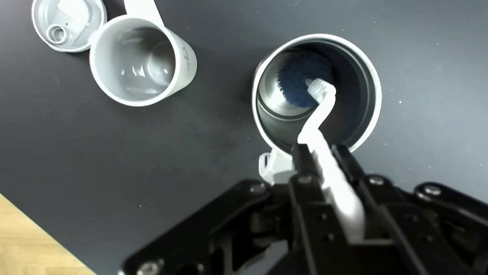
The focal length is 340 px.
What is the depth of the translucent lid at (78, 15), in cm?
40.3
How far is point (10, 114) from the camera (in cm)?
45.7
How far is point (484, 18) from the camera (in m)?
0.43
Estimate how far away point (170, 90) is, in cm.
33.0
